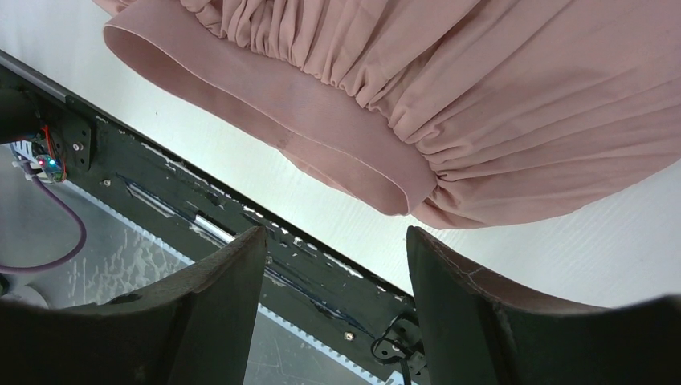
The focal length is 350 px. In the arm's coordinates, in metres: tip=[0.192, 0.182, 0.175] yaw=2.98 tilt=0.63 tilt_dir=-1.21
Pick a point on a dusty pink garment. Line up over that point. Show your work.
Dusty pink garment: at (476, 111)
Where the gripper would land: (383, 174)
Offset right in the image ≈ 0.053 m
Offset up in the image ≈ 0.039 m
Image right, in the arm's axes = (cos(yaw), sin(yaw)) = (cos(2.98), sin(2.98)) = (-0.987, 0.161)
Image up, in the arm's axes = (-sin(yaw), cos(yaw)) = (-0.161, -0.987)
Move = offset right × image right + offset up × image up = 0.053 × (-0.987, 0.161) + 0.039 × (-0.161, -0.987) = (-0.059, -0.030) m
Target = tip + move = (0.192, 0.182) + (-0.059, -0.030) = (0.133, 0.152) m
Distance to move = √((-0.059)² + (-0.030)²) = 0.066 m
Lined up before the move (within 0.02 m)? 0.066 ≥ 0.02, so no
